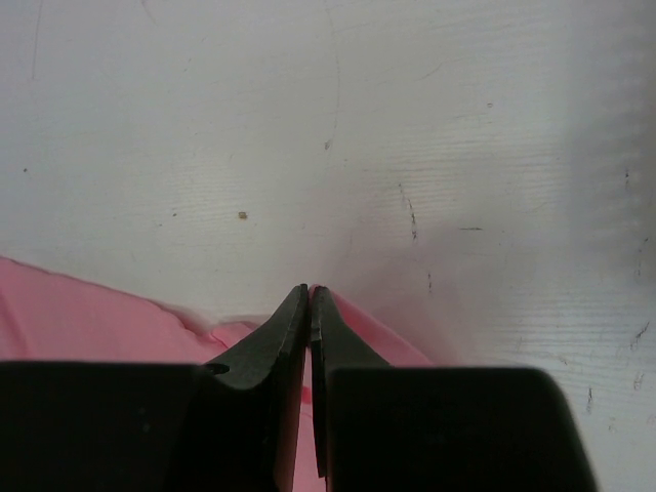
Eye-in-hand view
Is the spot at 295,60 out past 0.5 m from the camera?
no
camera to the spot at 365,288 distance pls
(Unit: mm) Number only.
246
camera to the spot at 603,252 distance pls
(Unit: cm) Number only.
20.1
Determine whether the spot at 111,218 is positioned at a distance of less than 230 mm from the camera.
no
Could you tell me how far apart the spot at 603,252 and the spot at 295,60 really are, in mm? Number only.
200
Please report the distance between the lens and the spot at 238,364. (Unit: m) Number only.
0.080
